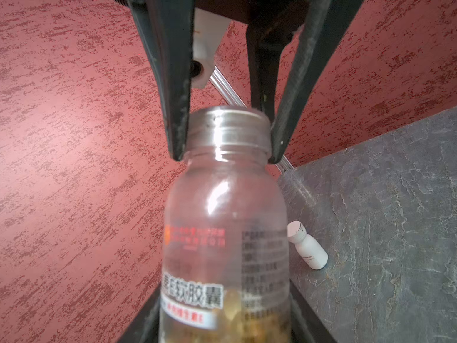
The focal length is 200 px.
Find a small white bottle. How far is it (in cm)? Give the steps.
Pixel: (309, 249)
Edges: (297, 252), (314, 238)
Size in pixels = sqrt((314 - 297)**2 + (252 - 238)**2) = 22 px
Actual size ~ 3.3 cm
Depth = focal length * actual size / size in pixels = 200 * 3.3 / 22 = 30.0 cm
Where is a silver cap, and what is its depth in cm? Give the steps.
Pixel: (227, 125)
Edges: (229, 145), (232, 106)
Size in pixels = sqrt((232 - 229)**2 + (145 - 106)**2) = 39 px
Actual size ~ 1.4 cm
Depth = focal length * actual size / size in pixels = 200 * 1.4 / 39 = 7.2 cm
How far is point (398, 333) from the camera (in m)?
0.20
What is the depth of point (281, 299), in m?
0.07
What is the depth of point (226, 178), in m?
0.07
